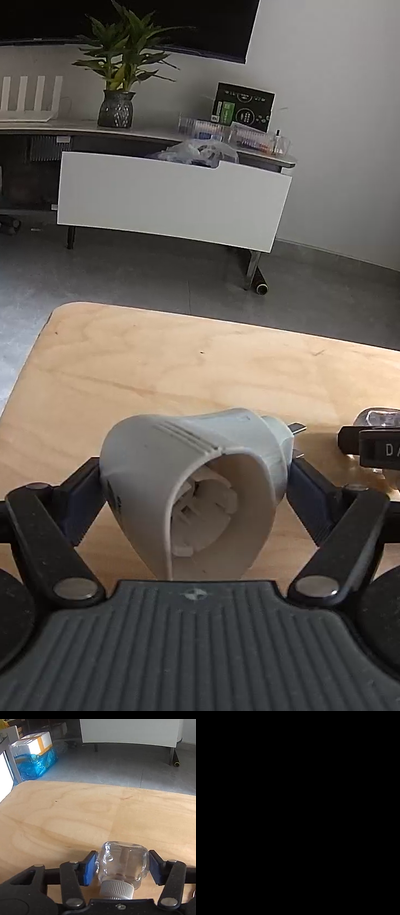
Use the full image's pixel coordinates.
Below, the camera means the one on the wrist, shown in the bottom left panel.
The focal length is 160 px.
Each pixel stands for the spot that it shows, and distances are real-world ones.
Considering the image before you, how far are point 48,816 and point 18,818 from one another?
0.053 meters

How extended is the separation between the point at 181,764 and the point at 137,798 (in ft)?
3.370

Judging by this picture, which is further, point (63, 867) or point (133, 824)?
point (133, 824)

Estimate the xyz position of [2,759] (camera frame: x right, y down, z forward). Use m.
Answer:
(-0.377, -0.215, 0.520)

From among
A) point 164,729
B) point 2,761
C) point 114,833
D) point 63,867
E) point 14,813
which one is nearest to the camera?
point 63,867

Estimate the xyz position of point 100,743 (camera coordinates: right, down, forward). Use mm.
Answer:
(11, -672, 1390)

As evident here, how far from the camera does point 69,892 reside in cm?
6.5

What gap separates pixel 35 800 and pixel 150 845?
0.191 meters

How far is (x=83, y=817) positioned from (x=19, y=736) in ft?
4.230

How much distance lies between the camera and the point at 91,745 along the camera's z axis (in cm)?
137.8

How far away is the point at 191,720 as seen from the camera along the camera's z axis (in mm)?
974

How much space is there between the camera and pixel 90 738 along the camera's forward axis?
3.129 feet

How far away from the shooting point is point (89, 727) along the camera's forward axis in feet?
2.909

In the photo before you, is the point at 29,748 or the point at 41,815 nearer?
the point at 41,815

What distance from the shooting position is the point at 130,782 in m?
0.913

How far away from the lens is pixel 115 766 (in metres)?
1.070

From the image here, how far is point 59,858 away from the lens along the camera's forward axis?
171 mm
